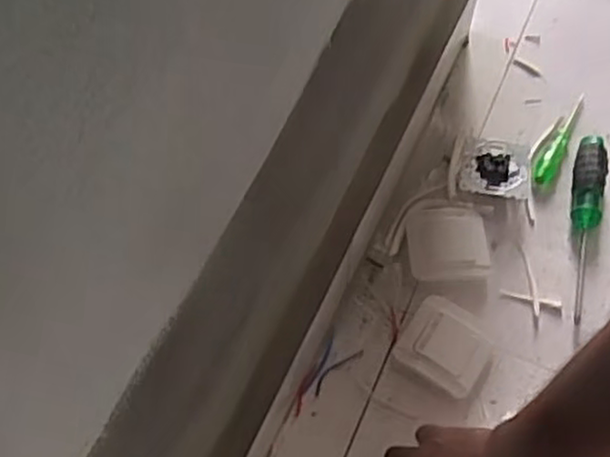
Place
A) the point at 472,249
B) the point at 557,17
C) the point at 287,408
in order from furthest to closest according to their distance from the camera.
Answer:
the point at 557,17, the point at 472,249, the point at 287,408

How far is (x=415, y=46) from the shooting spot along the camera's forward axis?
1.994 feet

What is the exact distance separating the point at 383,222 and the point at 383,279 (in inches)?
2.59

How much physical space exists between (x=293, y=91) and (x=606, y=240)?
1.676ft

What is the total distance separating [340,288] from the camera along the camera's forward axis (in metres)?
0.736

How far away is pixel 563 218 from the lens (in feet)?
2.537

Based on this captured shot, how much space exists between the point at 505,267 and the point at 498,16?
44.7 centimetres

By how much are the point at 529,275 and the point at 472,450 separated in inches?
11.12

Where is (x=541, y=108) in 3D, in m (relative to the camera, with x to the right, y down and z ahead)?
(0.280, -0.141, 0.858)

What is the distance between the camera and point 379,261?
74.9 cm

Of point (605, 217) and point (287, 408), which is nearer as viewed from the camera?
point (287, 408)

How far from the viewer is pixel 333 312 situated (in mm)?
720

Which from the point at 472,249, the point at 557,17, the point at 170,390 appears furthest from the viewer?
the point at 557,17

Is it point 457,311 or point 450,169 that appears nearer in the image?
point 457,311

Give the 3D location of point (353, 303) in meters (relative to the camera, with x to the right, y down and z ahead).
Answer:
(0.050, 0.077, 0.728)

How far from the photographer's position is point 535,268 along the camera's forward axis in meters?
0.745

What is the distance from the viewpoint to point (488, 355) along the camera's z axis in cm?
69.0

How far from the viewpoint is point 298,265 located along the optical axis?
474mm

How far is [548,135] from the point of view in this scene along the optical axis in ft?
2.722

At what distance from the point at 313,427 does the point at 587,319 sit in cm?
29.4

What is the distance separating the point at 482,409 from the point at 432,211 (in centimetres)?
21.5

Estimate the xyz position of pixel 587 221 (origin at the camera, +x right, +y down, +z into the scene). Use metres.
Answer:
(0.297, -0.007, 0.757)

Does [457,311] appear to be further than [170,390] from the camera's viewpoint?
Yes
